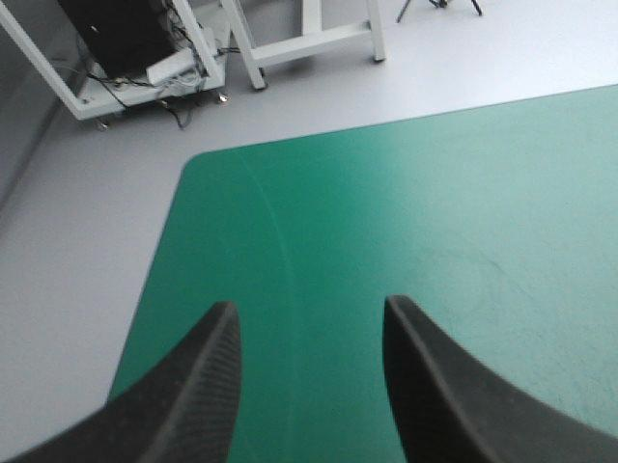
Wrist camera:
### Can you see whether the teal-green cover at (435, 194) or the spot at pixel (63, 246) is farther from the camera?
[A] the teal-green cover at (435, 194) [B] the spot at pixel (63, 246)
B

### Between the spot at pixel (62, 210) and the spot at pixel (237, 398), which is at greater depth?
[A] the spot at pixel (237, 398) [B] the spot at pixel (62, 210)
B

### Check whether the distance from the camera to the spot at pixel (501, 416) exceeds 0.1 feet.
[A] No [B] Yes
B

